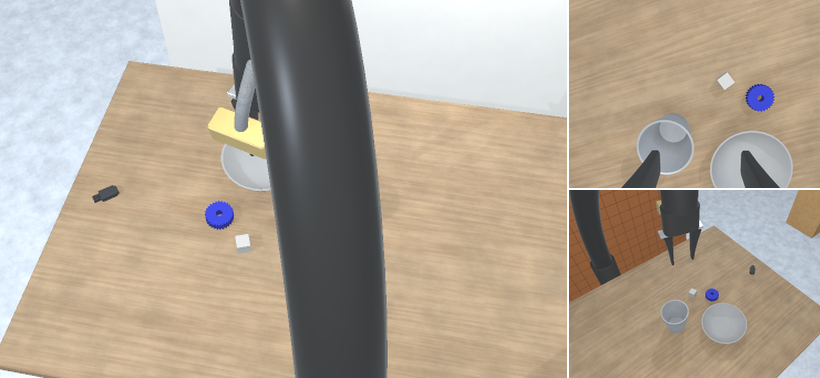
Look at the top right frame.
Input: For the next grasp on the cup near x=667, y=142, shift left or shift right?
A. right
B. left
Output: B
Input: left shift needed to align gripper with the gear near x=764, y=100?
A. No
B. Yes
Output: A
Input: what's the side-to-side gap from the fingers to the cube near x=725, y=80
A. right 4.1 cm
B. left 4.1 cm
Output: A
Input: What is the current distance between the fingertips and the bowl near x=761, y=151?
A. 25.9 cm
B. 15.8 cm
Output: A
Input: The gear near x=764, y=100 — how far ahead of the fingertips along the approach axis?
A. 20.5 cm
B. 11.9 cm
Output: A
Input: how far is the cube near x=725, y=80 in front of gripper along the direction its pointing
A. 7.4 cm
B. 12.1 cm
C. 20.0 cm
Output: C
